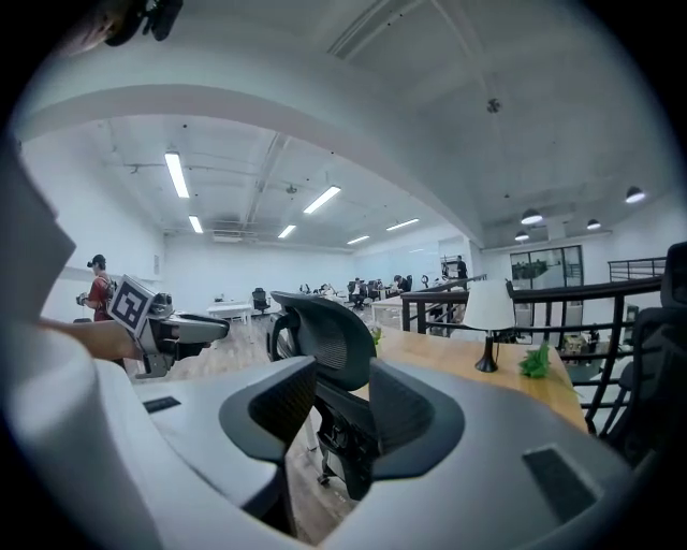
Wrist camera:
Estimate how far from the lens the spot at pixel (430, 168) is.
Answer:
approximately 174.2 centimetres
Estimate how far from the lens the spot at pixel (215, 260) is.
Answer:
approximately 420.8 centimetres
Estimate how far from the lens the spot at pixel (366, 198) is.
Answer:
approximately 417.9 centimetres
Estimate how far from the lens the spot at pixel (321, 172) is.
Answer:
approximately 303.2 centimetres
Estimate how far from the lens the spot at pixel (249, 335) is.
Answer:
approximately 304.9 centimetres
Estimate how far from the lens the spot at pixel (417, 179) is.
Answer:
approximately 148.3 centimetres
